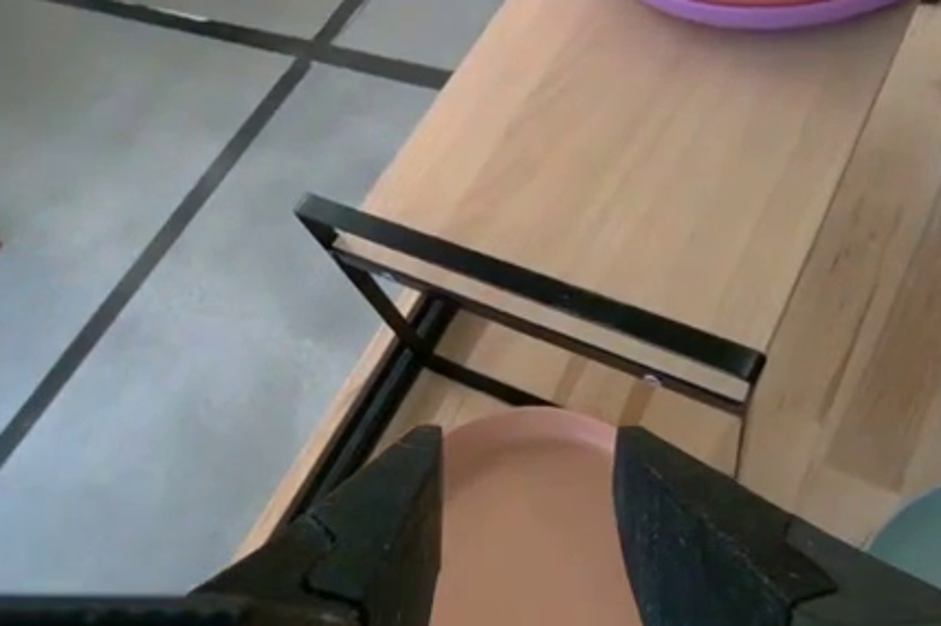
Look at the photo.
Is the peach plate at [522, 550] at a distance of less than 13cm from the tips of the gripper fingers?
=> no
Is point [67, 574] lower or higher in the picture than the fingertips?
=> lower
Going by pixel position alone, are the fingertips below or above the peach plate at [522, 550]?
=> above
